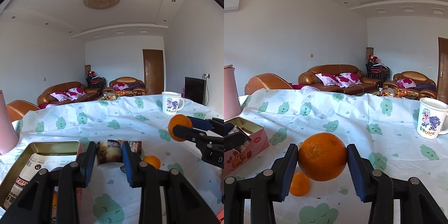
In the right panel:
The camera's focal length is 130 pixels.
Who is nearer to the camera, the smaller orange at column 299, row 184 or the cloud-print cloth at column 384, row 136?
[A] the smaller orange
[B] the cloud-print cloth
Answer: [A]
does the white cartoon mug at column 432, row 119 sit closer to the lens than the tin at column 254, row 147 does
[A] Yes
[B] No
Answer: [B]
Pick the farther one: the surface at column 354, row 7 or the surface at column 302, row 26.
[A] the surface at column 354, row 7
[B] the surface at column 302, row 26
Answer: [A]
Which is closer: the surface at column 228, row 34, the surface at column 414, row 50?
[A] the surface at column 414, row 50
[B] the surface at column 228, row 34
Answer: [B]
